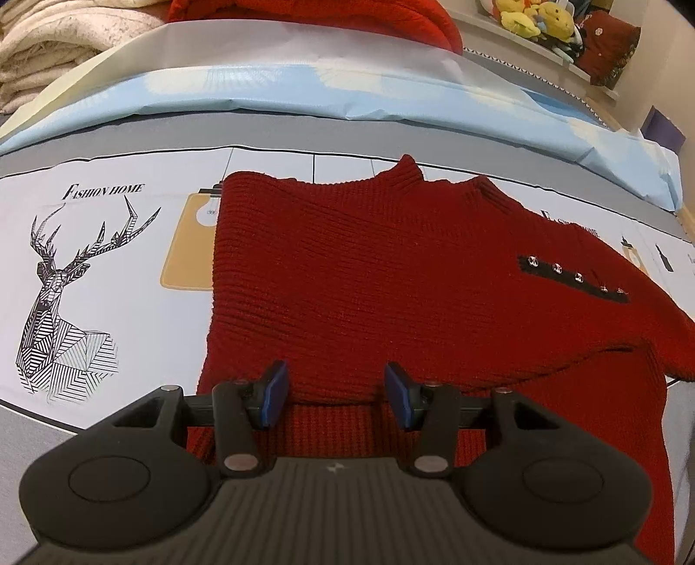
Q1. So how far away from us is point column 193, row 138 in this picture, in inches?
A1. 14.1 in

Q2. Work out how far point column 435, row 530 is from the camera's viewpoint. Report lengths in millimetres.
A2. 42 mm

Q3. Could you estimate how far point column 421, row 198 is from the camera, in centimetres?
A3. 31.7 cm

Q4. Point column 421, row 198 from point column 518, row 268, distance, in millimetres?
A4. 122 mm

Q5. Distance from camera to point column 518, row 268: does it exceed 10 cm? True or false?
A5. true

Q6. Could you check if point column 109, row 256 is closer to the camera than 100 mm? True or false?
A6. false

